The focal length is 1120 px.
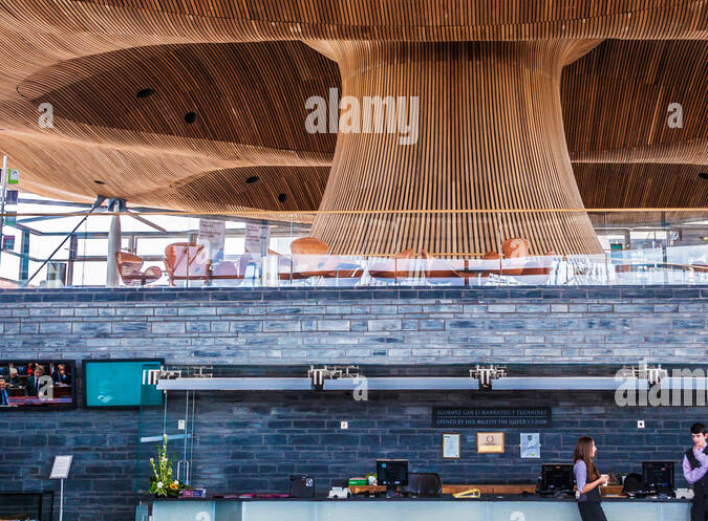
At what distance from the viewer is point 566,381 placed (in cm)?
1163

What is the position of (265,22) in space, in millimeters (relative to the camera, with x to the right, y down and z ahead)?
(-1197, -3228, 14944)

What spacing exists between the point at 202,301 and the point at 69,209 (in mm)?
24601

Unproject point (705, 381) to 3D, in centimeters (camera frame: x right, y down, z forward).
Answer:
(361, 123, 1157)

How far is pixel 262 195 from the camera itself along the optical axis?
30.6 m

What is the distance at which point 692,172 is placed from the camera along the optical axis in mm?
28398

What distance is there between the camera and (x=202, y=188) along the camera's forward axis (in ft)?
99.9

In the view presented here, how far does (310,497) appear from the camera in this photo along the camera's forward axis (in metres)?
10.7

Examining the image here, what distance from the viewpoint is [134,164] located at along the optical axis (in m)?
28.0

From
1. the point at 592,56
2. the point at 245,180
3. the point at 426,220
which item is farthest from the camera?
the point at 245,180

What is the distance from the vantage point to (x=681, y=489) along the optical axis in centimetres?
1091

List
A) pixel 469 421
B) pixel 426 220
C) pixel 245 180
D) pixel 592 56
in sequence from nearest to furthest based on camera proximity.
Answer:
1. pixel 469 421
2. pixel 426 220
3. pixel 592 56
4. pixel 245 180

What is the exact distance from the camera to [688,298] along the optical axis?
12688 millimetres

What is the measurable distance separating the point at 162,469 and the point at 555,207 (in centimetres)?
674

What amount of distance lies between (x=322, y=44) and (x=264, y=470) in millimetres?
7755

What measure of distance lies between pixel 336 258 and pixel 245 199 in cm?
1820

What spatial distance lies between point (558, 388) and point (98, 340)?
17.5 feet

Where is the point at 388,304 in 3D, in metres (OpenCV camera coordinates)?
(0.39, 0.49, 12.77)

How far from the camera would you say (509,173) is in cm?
1569

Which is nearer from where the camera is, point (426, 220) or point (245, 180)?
point (426, 220)

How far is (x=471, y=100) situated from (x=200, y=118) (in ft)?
29.2

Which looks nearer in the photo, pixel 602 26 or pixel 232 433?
pixel 232 433

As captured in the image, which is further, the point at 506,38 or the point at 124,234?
the point at 124,234
